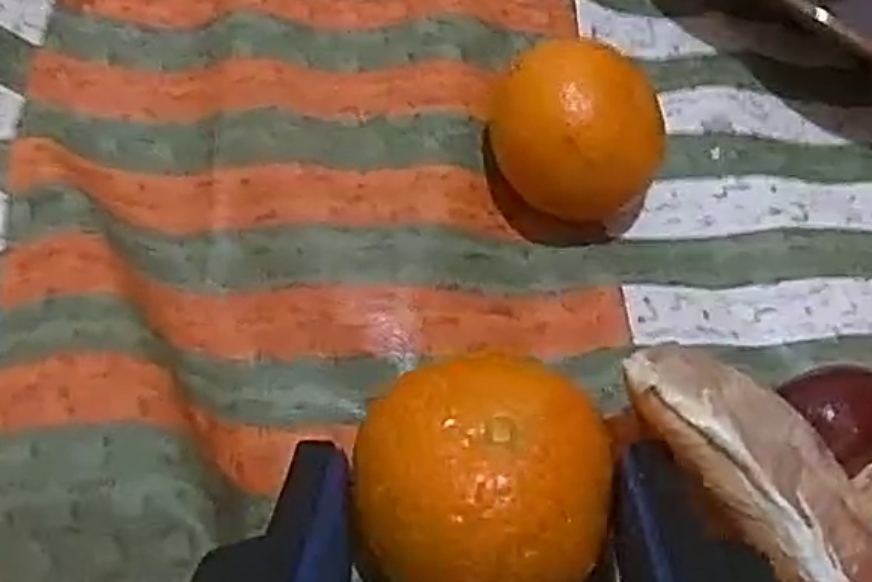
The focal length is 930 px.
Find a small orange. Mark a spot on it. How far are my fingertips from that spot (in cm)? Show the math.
Where the fingertips would meet: pixel (489, 476), depth ≈ 13.1 cm
Small orange: pixel (579, 133), depth ≈ 16.1 cm
Forward = object depth − fingertip depth = 16.1 − 13.1 = 3.0 cm
Right of the fingertips ≈ 1.6 cm
Down from the fingertips ≈ -5.2 cm
Total distance = √(forward² + right² + down²) = √(3.0² + 1.6² + (-5.2)²) = 6.2 cm
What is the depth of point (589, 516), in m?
0.114
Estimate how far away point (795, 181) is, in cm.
19.1
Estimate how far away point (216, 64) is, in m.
0.179
